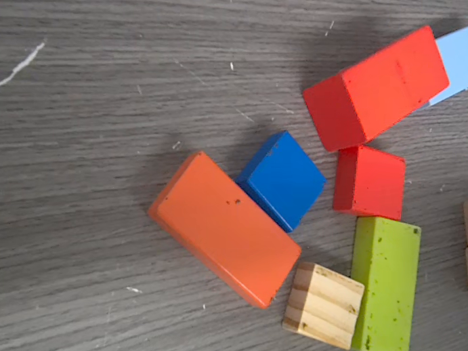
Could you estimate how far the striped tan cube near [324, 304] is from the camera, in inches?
approximately 7.9 in
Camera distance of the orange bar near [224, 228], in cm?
approximately 17.9 cm
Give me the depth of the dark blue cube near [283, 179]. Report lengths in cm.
approximately 19.2 cm
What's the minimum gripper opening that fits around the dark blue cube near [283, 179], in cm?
approximately 3.2 cm
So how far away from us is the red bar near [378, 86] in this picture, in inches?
approximately 7.8 in
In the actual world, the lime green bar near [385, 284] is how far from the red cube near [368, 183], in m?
approximately 0.046 m
